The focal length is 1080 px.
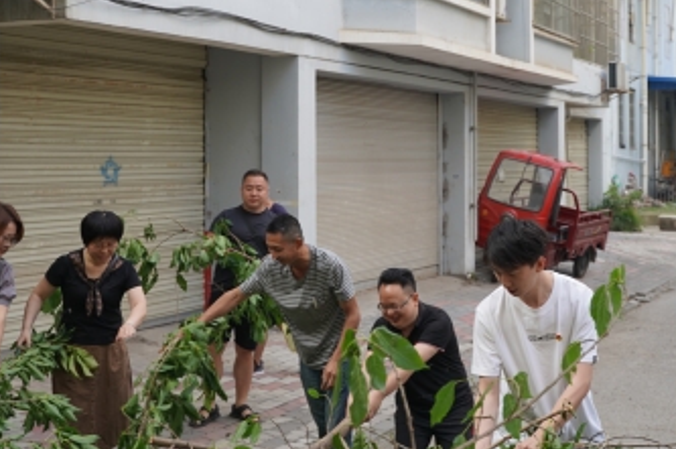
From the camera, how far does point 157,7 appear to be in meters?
9.16

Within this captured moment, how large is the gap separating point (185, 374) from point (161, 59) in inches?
262

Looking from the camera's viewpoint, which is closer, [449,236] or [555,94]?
[449,236]

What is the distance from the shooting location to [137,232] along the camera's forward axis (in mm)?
10221

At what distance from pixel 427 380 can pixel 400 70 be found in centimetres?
940

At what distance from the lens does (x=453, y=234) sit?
15.9 metres

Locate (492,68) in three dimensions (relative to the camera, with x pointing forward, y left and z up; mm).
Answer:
(15283, -2207, 2233)

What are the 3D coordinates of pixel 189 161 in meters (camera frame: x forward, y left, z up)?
(11.39, 1.55, 0.66)

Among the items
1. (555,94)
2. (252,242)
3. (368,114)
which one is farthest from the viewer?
(555,94)

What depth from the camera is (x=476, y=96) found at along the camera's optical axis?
15946mm

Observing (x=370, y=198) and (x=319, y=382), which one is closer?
(x=319, y=382)

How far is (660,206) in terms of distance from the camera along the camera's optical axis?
30303 millimetres

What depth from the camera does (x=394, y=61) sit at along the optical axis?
43.9 ft

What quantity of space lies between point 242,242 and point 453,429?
2766 millimetres

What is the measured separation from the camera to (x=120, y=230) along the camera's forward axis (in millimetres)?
5379

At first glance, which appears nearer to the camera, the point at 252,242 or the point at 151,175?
the point at 252,242

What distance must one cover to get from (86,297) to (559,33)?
1421 cm

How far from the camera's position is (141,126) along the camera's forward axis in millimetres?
10583

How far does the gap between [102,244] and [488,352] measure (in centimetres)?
230

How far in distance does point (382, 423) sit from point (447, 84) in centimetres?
816

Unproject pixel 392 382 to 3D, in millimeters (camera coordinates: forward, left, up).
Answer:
(3508, -177, -502)

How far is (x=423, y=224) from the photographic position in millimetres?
15408

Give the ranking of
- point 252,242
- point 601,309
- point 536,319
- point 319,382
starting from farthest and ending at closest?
point 252,242 > point 319,382 > point 536,319 > point 601,309
